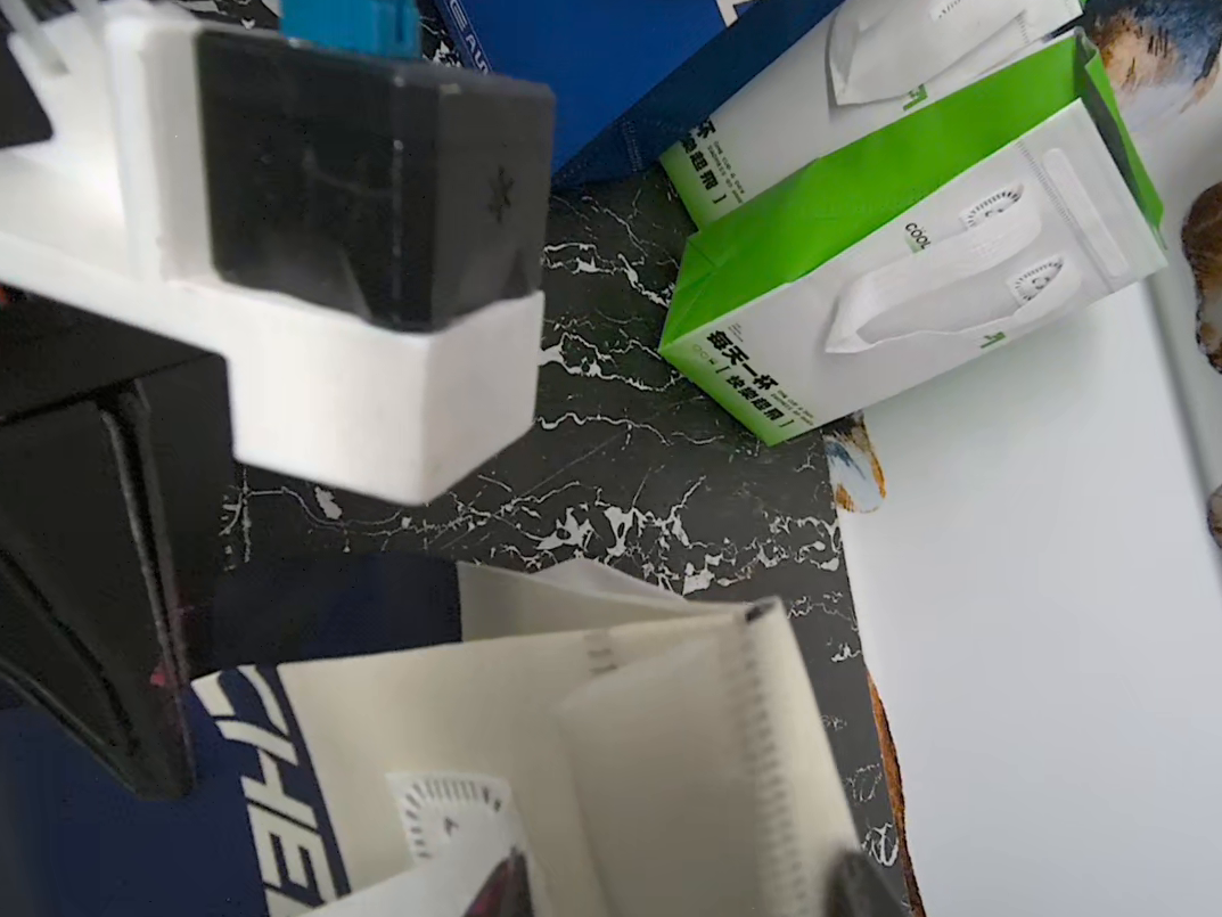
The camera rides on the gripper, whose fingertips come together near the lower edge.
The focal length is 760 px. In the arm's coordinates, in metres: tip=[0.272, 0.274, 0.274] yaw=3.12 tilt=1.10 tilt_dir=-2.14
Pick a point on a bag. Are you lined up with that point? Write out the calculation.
Bag: pixel (965, 224)
Going straight down, the gripper lands at: (692, 895)
Error right in the image ≈ 0.235 m
Error up in the image ≈ 0.259 m
Image right, in the arm's axes = (cos(yaw), sin(yaw)) = (cos(3.12), sin(3.12)) = (-1.000, 0.022)
Image up, in the arm's axes = (-sin(yaw), cos(yaw)) = (-0.022, -1.000)
Move = error right × image right + error up × image up = 0.235 × (-1.000, 0.022) + 0.259 × (-0.022, -1.000) = (-0.241, -0.254) m
Goal = tip + move = (0.272, 0.274) + (-0.241, -0.254) = (0.031, 0.020) m
Length of the move = √((-0.241)² + (-0.254)²) = 0.350 m
Lined up (within 0.02 m)? 0.350 ≥ 0.02, so no
